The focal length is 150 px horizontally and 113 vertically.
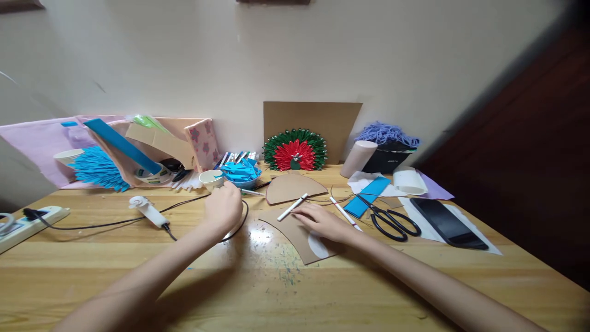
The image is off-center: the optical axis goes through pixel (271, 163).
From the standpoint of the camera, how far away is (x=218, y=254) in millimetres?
292

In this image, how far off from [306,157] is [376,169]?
1.339 ft

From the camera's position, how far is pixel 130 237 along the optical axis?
0.328 m

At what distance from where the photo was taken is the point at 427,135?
0.626 m

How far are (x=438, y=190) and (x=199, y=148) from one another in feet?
2.506

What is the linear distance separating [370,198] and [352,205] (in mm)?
82

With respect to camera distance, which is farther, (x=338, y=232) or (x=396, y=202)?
(x=396, y=202)

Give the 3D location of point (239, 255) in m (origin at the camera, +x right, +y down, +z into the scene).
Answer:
(-0.065, 0.247, 0.293)

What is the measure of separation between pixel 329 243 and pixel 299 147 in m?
0.377

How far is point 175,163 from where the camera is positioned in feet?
1.738

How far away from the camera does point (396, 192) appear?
1.510ft

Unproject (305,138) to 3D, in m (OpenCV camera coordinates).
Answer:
(0.120, -0.120, 0.521)

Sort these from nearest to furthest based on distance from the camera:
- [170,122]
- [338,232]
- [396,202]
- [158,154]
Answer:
[338,232] → [396,202] → [170,122] → [158,154]

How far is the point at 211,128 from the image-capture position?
0.505 metres

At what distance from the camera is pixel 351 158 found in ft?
1.550

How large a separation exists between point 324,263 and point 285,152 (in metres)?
0.406

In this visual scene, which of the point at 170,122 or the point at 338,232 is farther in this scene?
the point at 170,122

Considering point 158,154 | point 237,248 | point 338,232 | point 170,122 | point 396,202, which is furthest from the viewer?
point 158,154

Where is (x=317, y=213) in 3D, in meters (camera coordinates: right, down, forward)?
(0.097, 0.140, 0.308)

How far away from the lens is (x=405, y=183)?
1.553ft

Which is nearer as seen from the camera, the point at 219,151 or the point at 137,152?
the point at 137,152

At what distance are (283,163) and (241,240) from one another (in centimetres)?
34.3

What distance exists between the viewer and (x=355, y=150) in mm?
452
